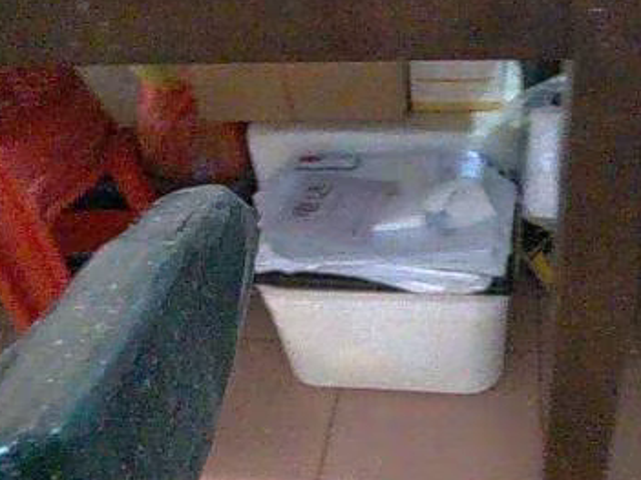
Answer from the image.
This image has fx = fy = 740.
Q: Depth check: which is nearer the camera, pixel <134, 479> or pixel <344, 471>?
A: pixel <134, 479>
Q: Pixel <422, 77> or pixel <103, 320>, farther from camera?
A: pixel <422, 77>
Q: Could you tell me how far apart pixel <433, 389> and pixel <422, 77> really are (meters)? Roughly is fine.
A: 0.43
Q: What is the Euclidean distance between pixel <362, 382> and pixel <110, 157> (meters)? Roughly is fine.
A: 0.45
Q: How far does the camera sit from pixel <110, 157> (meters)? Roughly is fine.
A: 0.95
